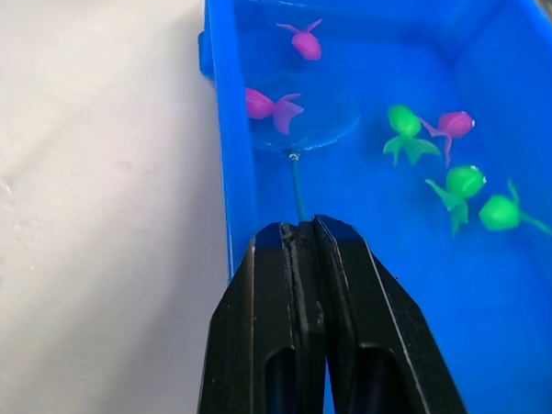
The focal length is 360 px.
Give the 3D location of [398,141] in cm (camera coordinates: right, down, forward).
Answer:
(6.8, -3.6, 19.9)

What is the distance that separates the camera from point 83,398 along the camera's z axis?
5.59 inches

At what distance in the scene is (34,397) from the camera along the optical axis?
140mm

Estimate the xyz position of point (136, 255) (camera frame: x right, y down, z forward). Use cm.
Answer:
(-6.6, 2.3, 17.0)

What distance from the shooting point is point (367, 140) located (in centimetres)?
20.0

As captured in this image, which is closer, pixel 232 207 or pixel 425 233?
pixel 232 207

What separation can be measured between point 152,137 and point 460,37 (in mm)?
211

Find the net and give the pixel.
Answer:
(300,123)

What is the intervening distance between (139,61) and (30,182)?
0.098 m

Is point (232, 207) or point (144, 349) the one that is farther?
point (144, 349)

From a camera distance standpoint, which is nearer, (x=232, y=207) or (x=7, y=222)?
(x=232, y=207)

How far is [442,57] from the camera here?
248 millimetres

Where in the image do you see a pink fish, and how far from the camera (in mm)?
[270, 108], 192 mm

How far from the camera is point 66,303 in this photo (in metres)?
0.156

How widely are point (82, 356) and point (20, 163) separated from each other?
4.02 inches

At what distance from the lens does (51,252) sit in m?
0.165

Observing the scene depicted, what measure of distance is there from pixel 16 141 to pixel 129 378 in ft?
0.438

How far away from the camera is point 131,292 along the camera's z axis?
6.41 inches

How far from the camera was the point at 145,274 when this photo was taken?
16.7 cm
